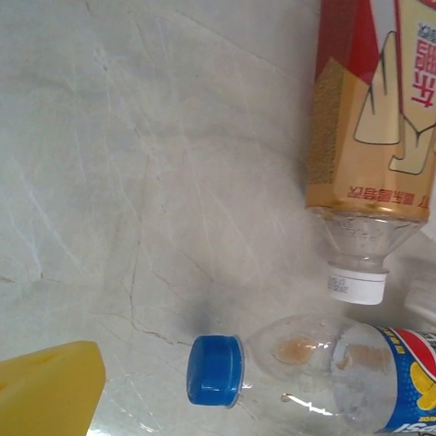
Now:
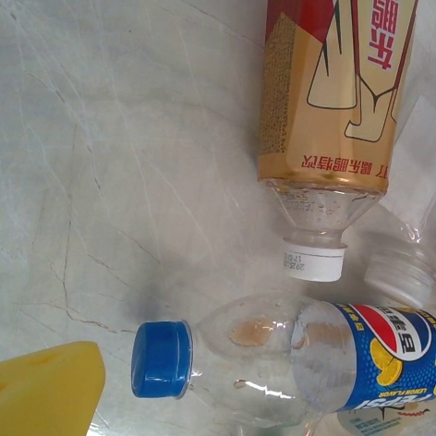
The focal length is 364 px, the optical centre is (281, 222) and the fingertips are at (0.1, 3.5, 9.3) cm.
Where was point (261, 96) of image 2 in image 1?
[310, 131]
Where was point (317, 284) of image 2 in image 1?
[359, 306]
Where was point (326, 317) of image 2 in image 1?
[367, 339]
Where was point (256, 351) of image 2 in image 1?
[298, 369]
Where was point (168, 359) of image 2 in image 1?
[222, 371]
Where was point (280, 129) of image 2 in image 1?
[328, 162]
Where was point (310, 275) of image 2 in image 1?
[353, 298]
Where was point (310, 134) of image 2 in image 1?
[357, 167]
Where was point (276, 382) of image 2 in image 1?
[319, 399]
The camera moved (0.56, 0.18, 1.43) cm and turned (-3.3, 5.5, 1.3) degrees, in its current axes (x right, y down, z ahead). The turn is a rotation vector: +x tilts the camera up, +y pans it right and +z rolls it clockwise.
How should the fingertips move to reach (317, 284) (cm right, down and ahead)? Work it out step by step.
Match in image 1: (359, 306)
Lens distortion: small
With the camera's turn undone = (359, 306) rotated by (3.3, -5.5, -1.3) degrees = (324, 282)
Parallax in x = 324 - 317 = 7 px, too small to triangulate
Depth ≈ 23.0 cm
Right of the camera = (x - centre x) · depth / focal length = (317 - 281) · 23.0 / 364 = 2.3 cm
Down from the camera = (y - centre y) · depth / focal length = (284 - 222) · 23.0 / 364 = 3.9 cm
Offset = (right, down, depth) - fingertips = (2.3, 3.9, 23.0) - (0.1, 3.5, 9.3) = (2.2, 0.4, 13.7) cm
Between the fingers? no
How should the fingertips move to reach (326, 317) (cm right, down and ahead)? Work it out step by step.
Match in image 1: (367, 339)
Lens distortion: small
With the camera's turn undone = (367, 339) rotated by (3.3, -5.5, -1.3) degrees = (332, 313)
Parallax in x = 332 - 326 = 6 px, too small to triangulate
Depth ≈ 17.8 cm
Right of the camera = (x - centre x) · depth / focal length = (326 - 281) · 17.8 / 364 = 2.2 cm
Down from the camera = (y - centre y) · depth / focal length = (317 - 222) · 17.8 / 364 = 4.6 cm
Offset = (right, down, depth) - fingertips = (2.2, 4.6, 17.8) - (0.1, 3.5, 9.3) = (2.1, 1.1, 8.5) cm
Between the fingers? no
